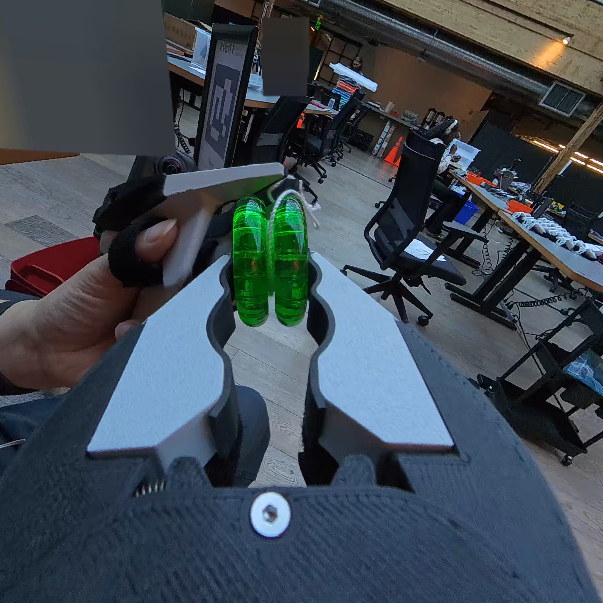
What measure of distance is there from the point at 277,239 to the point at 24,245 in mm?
1723

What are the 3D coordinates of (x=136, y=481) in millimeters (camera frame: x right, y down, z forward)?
(-29, 31, 58)

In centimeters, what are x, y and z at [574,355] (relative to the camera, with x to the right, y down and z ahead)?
(113.0, 21.7, 150.7)

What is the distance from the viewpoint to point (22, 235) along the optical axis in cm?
138.4

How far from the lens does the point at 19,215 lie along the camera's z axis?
1.474 meters

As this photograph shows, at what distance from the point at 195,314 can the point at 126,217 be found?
0.115m

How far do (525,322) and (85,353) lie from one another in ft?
11.900

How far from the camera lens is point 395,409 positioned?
0.073 meters

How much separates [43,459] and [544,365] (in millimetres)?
1966

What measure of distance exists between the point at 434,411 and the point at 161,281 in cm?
14.2

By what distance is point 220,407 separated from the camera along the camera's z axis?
72mm

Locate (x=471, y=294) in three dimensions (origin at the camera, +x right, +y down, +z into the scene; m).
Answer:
(1.553, -0.083, 3.216)

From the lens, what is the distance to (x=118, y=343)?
8.5 cm

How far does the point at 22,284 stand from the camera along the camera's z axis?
35.80 inches

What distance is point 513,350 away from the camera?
8.400ft

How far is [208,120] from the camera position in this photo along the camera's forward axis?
0.688 metres

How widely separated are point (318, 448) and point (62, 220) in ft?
6.072

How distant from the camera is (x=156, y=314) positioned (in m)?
0.094
